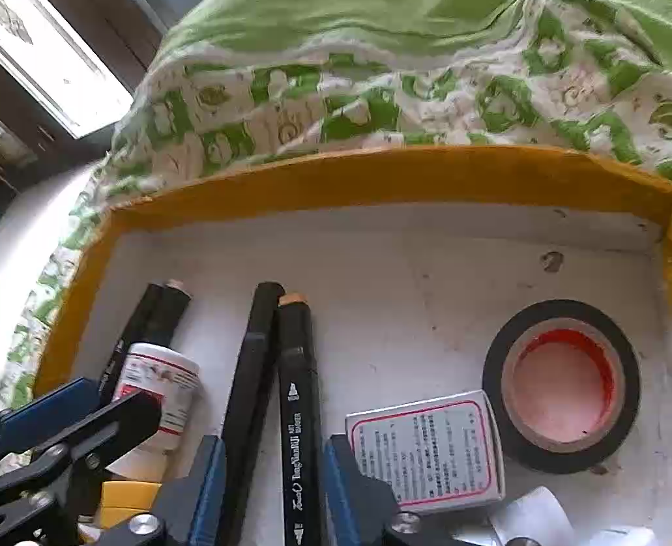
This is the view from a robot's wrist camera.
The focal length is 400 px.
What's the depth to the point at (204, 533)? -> Around 68mm.
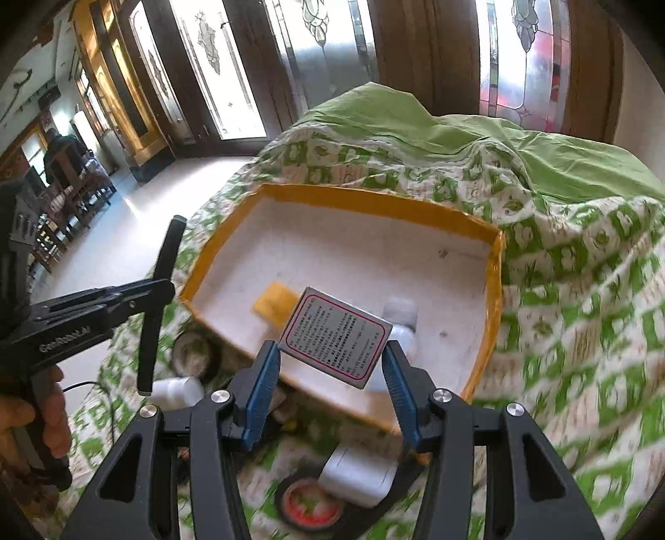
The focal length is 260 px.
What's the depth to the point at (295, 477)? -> Around 152mm.
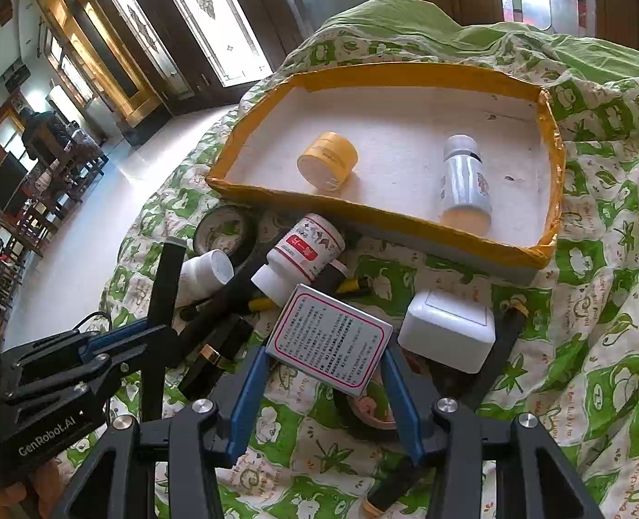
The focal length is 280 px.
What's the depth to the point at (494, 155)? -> Around 192mm.
